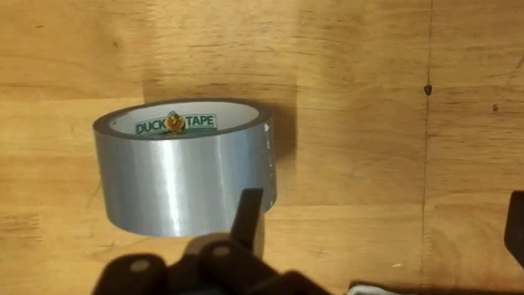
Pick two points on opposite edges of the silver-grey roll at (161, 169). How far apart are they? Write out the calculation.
Physical span ≈ 8.6 cm
Opposite edges: (100, 173), (273, 162)
Span in the image = √((273 − 100)² + (173 − 162)²) = 173 px
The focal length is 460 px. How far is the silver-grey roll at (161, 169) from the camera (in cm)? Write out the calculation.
Distance from the camera = focal length × physical span ÷ span in the image = 460 × 8.6 ÷ 173 = 22.9 cm
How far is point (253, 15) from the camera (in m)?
0.268
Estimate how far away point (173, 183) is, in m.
0.211
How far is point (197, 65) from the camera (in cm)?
28.0
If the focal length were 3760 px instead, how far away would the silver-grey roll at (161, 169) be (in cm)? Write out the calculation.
Distance from the camera = focal length × physical span ÷ span in the image = 3760 × 8.6 ÷ 173 = 186.9 cm
